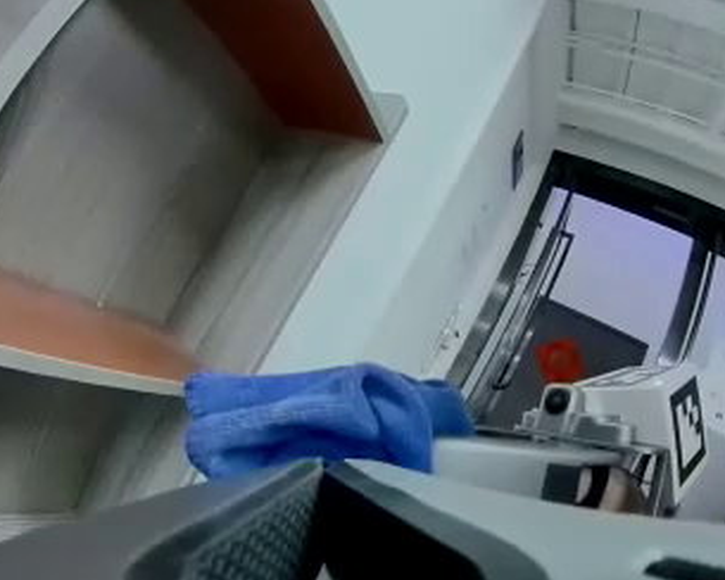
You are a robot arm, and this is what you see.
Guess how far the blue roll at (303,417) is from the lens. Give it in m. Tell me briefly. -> Roughly 0.1 m from the viewpoint.
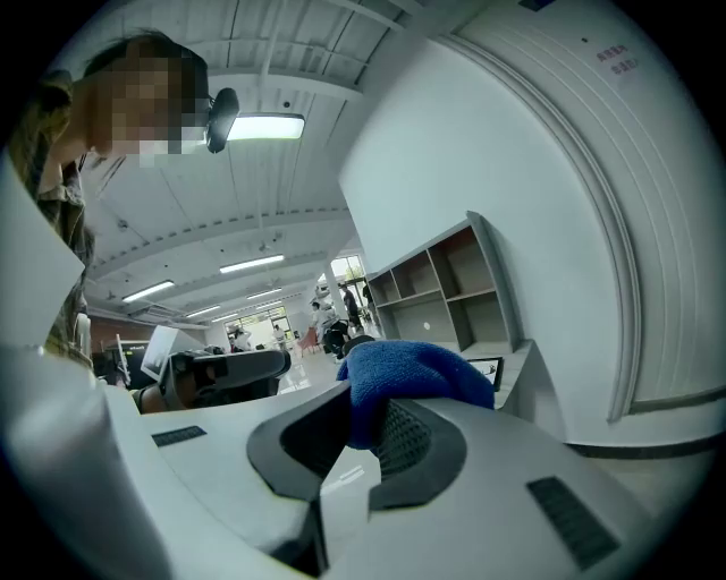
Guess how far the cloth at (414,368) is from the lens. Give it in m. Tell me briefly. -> Roughly 0.1 m from the viewpoint.
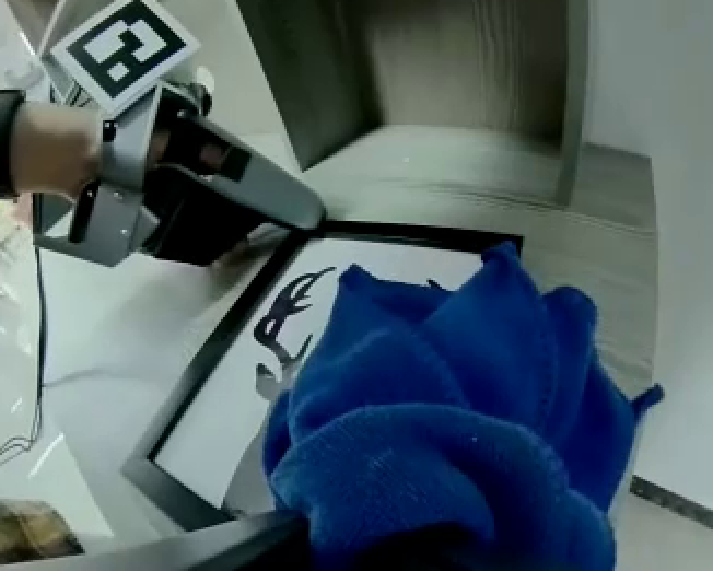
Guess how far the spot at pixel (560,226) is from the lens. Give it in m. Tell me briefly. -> Roughly 0.2 m from the viewpoint.
